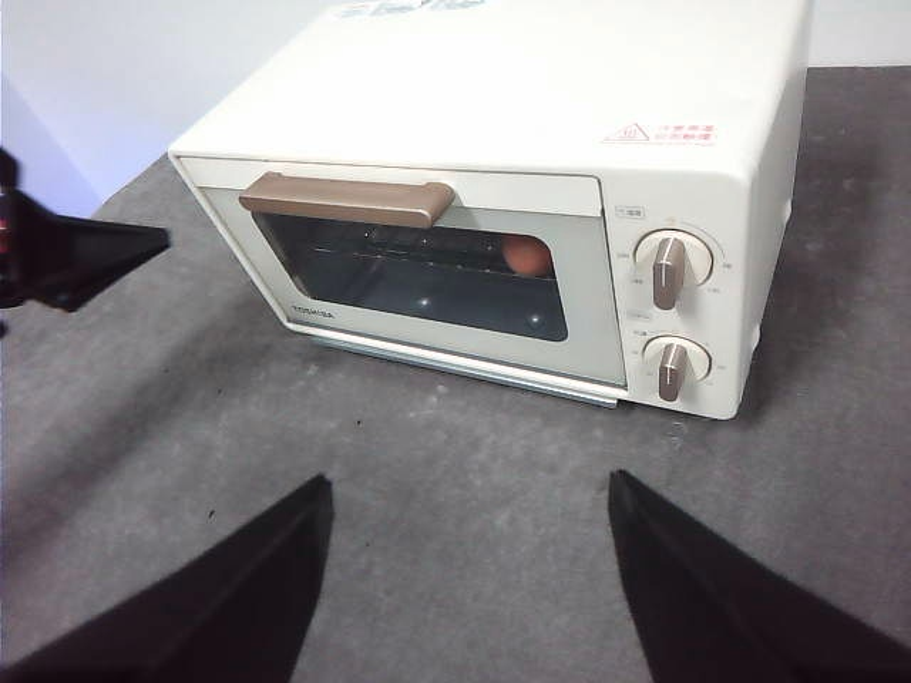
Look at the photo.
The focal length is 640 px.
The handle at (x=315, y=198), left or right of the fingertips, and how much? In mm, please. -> My estimate is 86 mm left.
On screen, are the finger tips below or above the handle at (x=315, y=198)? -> In the 2D image, the finger tips are below the handle at (x=315, y=198).
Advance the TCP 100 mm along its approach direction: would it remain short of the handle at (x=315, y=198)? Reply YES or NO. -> YES.
